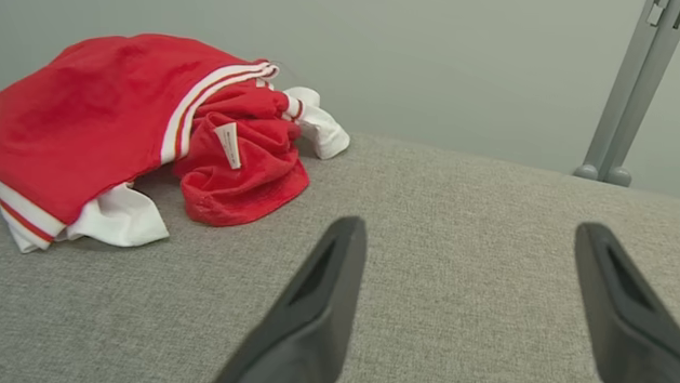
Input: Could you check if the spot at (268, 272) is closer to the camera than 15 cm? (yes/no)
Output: No.
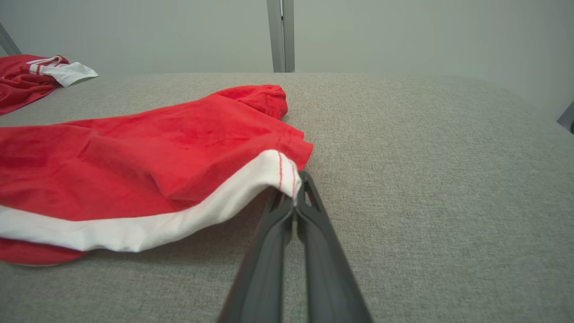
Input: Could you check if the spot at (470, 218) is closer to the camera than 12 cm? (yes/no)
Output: No.
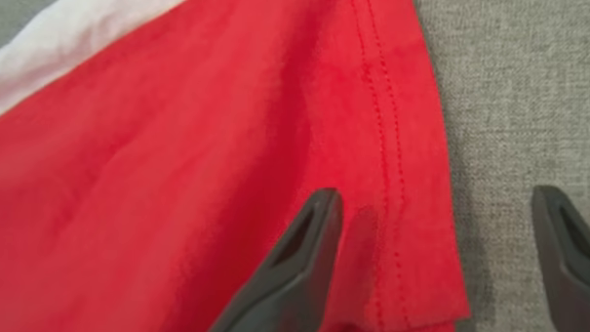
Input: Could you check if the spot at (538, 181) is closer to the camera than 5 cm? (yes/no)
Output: No.
